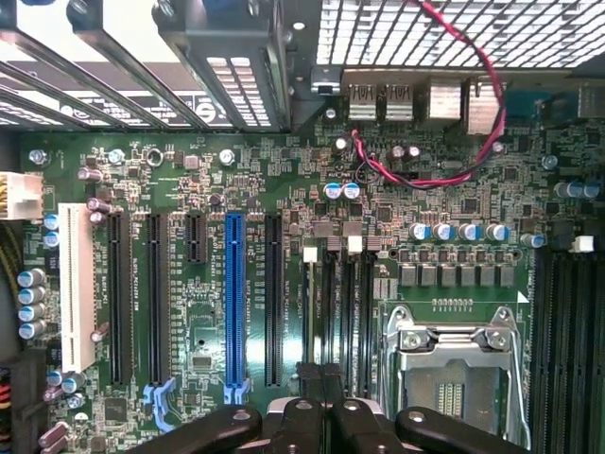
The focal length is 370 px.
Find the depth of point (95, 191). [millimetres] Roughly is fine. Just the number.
198
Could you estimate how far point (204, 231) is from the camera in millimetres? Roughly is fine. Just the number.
197
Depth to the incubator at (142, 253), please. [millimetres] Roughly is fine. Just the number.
Can't see any incubator.
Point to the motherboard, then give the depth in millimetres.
(285, 170), 198 millimetres
